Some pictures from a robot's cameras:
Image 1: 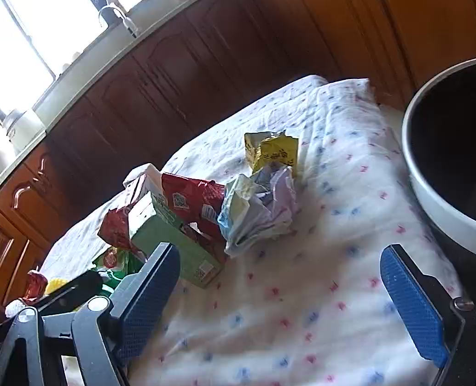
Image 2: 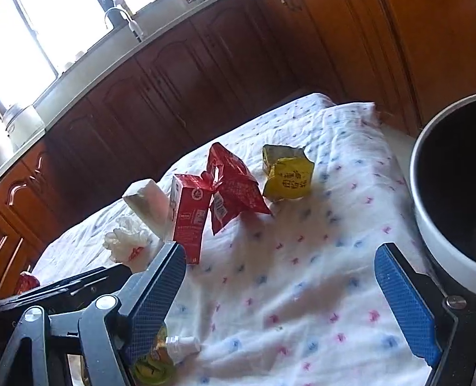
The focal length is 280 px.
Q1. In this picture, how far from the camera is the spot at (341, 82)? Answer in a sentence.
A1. Seen from the camera, the spot at (341, 82) lies at a depth of 101.9 cm.

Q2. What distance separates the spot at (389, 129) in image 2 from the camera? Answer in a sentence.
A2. The estimated depth of the spot at (389, 129) in image 2 from the camera is 89.8 cm.

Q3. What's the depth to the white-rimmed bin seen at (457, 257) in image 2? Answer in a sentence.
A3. Judging by eye, the white-rimmed bin seen at (457, 257) in image 2 is 11.5 cm from the camera.

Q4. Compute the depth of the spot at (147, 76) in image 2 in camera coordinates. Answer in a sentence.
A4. Judging by eye, the spot at (147, 76) in image 2 is 134.6 cm from the camera.

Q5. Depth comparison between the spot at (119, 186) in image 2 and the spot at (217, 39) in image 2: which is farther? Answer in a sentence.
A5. Of the spot at (119, 186) in image 2 and the spot at (217, 39) in image 2, the one sitting further away is the spot at (119, 186) in image 2.

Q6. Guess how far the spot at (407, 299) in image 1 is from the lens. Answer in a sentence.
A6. Seen from the camera, the spot at (407, 299) in image 1 lies at a depth of 8.0 cm.

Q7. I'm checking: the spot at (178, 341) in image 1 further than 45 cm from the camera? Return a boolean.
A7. False

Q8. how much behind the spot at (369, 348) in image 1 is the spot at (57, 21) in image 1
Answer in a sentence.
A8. The camera's distance to the spot at (57, 21) in image 1 is greater than its distance to the spot at (369, 348) in image 1 by 143.0 cm.

